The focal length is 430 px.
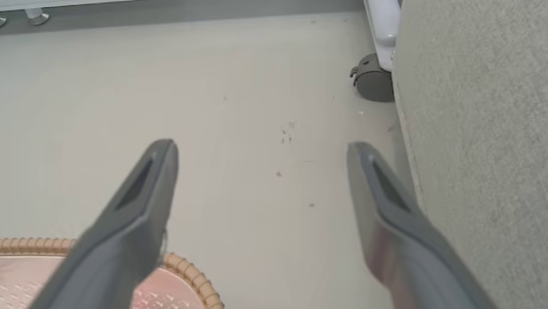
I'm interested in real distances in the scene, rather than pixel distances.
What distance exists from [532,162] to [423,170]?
136 millimetres

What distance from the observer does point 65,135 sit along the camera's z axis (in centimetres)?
56.3

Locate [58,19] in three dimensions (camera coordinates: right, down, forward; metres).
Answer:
(-0.398, -0.247, 0.739)

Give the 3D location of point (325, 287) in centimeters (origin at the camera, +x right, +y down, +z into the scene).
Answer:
(4.7, 12.4, 41.6)

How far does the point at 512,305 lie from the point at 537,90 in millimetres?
87

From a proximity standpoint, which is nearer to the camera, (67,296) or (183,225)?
(67,296)

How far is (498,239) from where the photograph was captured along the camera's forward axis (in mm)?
195

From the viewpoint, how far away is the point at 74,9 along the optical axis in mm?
750

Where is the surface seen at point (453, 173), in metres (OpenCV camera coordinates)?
(0.098, 0.010, 0.245)

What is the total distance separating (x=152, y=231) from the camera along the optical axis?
0.085 metres

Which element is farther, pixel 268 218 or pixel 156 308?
pixel 268 218

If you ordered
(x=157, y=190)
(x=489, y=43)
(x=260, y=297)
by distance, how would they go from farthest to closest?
(x=260, y=297), (x=489, y=43), (x=157, y=190)

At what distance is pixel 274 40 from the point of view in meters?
0.644

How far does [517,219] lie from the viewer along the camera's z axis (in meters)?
0.180

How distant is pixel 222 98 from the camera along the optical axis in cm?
57.9

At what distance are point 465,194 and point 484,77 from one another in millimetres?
61

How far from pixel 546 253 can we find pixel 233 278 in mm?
311

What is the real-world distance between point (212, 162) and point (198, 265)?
0.419 ft

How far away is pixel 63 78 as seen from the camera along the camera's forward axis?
2.085 feet

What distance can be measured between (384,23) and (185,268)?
1.320 feet

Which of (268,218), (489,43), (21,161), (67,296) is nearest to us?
(67,296)

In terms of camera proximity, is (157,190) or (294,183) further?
(294,183)

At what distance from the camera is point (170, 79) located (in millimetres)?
611
